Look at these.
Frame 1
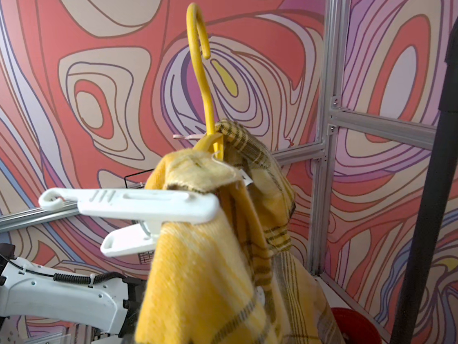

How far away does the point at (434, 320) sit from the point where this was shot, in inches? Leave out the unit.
26.6
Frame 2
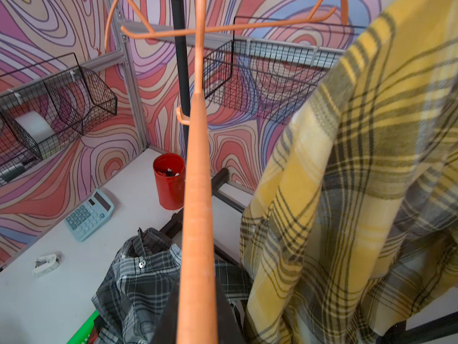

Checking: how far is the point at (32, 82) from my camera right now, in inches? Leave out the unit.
19.3
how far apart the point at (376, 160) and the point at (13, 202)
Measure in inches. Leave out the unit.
33.5
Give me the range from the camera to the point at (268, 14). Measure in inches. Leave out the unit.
20.1
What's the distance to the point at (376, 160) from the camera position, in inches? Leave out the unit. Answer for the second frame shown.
7.4
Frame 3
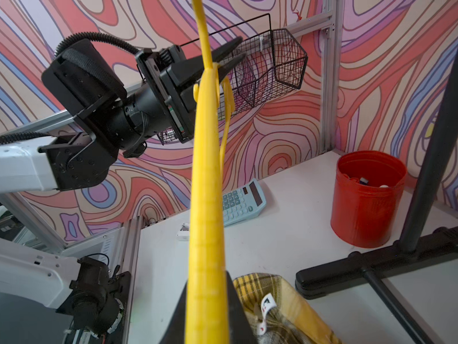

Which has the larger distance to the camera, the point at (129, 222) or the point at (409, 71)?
point at (129, 222)
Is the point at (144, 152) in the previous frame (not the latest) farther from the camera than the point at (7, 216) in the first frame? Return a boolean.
True
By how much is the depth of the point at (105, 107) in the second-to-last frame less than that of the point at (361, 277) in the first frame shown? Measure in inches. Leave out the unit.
5.3
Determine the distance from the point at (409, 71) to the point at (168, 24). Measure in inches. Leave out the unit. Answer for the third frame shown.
22.3
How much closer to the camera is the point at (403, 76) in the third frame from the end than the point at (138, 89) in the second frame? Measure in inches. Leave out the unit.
6.4
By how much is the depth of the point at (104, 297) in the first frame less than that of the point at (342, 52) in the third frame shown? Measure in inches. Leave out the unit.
9.4
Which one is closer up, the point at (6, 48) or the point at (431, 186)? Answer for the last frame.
point at (431, 186)
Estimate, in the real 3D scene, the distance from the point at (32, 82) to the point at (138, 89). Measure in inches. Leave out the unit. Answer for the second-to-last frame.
14.6
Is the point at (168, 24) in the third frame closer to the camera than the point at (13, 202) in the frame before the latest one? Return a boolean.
True
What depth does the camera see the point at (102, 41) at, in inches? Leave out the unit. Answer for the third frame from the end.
21.6
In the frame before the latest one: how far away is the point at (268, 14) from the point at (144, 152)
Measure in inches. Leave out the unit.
26.8
